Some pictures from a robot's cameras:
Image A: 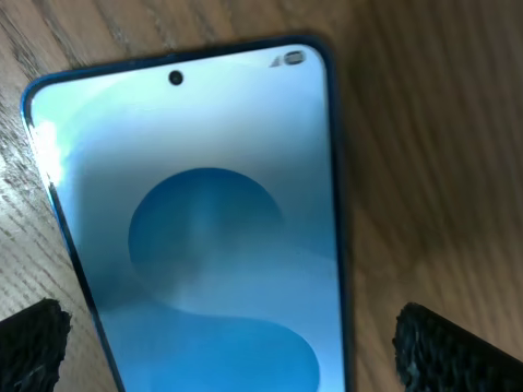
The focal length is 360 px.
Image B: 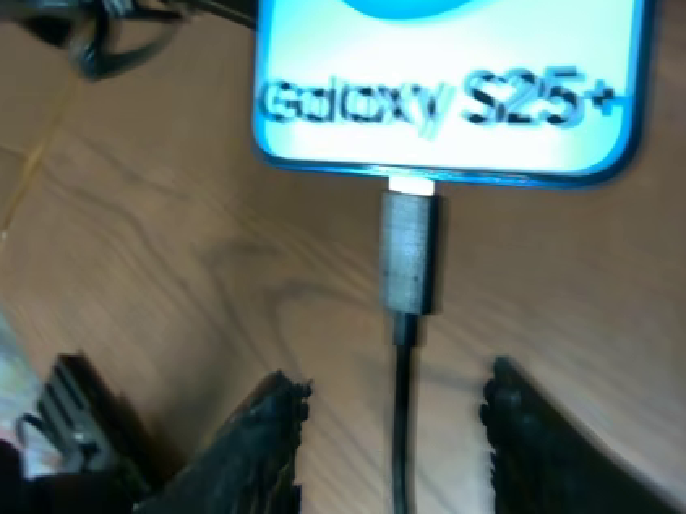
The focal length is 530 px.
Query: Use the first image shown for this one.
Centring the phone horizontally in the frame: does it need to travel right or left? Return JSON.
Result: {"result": "right"}
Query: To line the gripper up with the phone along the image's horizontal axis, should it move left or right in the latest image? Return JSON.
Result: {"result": "right"}
